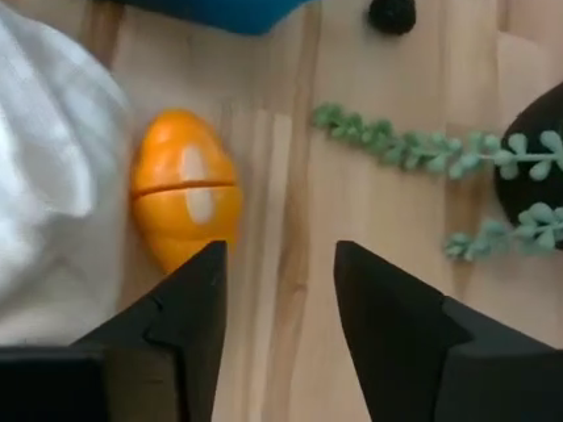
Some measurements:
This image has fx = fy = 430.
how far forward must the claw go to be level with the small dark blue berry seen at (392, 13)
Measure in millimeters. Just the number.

148

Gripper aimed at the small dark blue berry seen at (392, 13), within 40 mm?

No.

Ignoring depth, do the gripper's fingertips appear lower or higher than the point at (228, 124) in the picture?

Lower.

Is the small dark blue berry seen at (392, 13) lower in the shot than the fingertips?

No.

